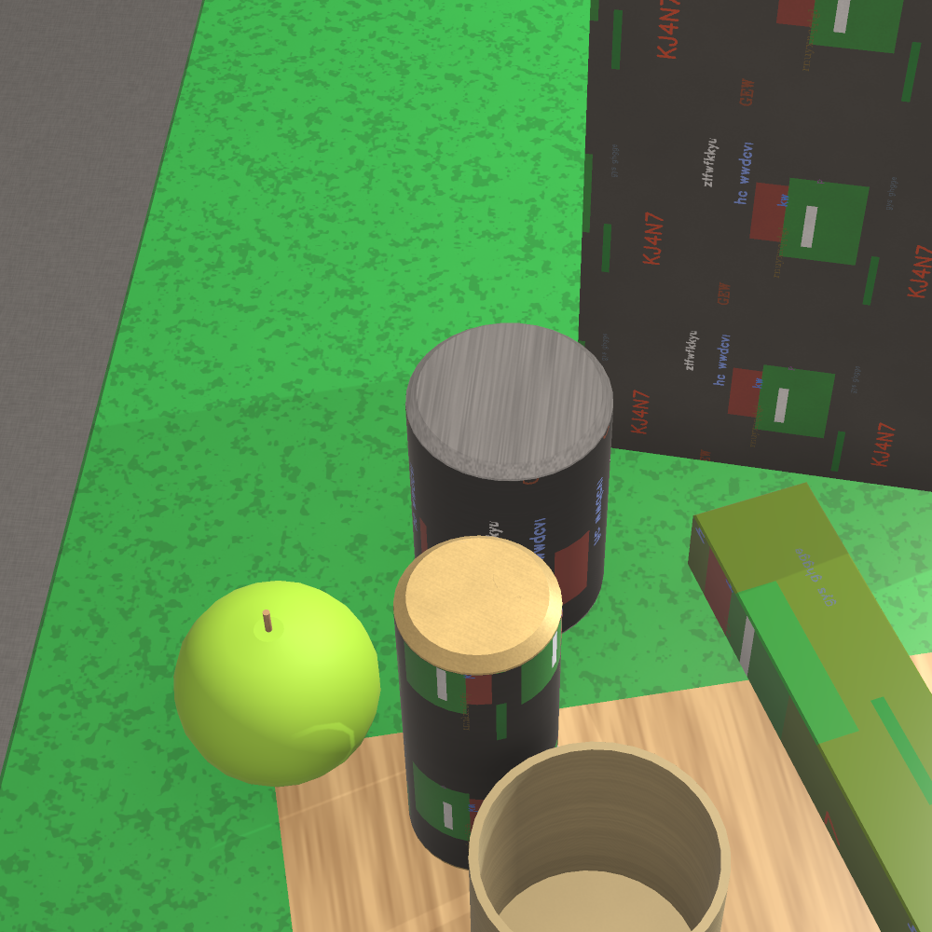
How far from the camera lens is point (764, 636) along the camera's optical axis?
2.462 ft

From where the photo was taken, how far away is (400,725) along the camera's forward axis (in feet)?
2.52

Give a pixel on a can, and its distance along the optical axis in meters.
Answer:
[473, 678], 0.628 meters

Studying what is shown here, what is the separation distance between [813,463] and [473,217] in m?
0.21

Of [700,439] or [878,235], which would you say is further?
[700,439]

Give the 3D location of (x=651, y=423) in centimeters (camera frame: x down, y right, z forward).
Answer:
(-1.7, 7.5, 83.5)

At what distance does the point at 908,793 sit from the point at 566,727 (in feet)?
0.43

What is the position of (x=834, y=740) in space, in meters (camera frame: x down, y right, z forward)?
(0.097, 0.130, 0.722)

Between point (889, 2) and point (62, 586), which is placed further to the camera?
point (62, 586)

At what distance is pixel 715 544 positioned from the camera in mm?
777

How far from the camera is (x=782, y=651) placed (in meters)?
0.75

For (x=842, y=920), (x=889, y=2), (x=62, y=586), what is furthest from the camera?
(x=62, y=586)

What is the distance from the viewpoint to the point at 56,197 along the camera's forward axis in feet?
6.63

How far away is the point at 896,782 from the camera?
0.71 m

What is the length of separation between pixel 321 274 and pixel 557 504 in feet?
0.79

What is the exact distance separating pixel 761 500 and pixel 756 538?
1.8cm

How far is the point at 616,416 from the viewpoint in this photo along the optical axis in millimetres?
835

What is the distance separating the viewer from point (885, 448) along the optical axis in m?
0.82
